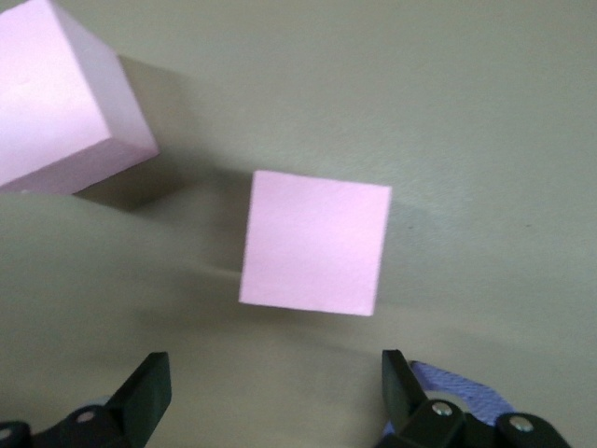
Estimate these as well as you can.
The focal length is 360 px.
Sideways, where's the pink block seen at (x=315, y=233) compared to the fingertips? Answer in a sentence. I need to move sideways to line up with the pink block seen at (x=315, y=233), and the move is 18 mm right.
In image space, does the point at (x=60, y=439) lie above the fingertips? No.
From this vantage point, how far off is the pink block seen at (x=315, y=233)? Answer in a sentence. Looking through the camera, the pink block seen at (x=315, y=233) is about 162 mm away.
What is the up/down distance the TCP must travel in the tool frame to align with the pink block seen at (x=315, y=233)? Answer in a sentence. Seen from the wrist camera, the pink block seen at (x=315, y=233) sits off the gripper axis vertically, at 56 mm up.
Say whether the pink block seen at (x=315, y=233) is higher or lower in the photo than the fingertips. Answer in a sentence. The pink block seen at (x=315, y=233) is higher in the photo.
